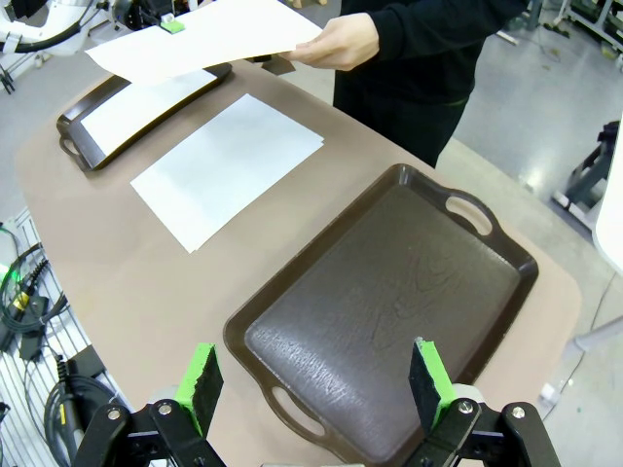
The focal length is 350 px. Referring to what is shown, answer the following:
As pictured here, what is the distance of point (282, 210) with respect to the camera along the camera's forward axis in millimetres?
487

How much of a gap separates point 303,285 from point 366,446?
21.1 centimetres

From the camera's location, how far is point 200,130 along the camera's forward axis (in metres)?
0.575

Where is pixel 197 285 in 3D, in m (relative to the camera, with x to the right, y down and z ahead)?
(-0.137, 0.052, 0.440)

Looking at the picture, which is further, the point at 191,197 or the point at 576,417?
the point at 576,417

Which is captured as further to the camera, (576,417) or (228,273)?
(576,417)

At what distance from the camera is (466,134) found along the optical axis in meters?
1.635

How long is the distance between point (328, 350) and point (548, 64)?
2605 mm

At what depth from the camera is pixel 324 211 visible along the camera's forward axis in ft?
1.574

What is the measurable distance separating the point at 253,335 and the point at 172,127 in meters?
0.400

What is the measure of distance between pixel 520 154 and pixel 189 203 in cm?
167.8

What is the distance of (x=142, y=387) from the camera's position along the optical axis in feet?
1.258

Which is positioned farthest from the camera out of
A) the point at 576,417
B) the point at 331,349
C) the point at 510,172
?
the point at 510,172

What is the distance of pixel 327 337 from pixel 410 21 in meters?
0.424

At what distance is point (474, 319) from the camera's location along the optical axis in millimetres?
405

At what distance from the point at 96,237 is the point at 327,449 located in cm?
45.3

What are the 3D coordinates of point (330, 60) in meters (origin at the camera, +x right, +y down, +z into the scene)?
(0.035, -0.237, 0.414)

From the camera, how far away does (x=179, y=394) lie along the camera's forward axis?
101 mm

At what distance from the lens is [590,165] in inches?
47.55

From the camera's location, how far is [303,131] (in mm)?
543

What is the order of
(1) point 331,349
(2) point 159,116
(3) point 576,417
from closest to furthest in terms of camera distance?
(1) point 331,349 → (2) point 159,116 → (3) point 576,417

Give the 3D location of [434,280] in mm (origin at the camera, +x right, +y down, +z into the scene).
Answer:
(167, 46, 431)

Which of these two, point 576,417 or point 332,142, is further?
point 576,417
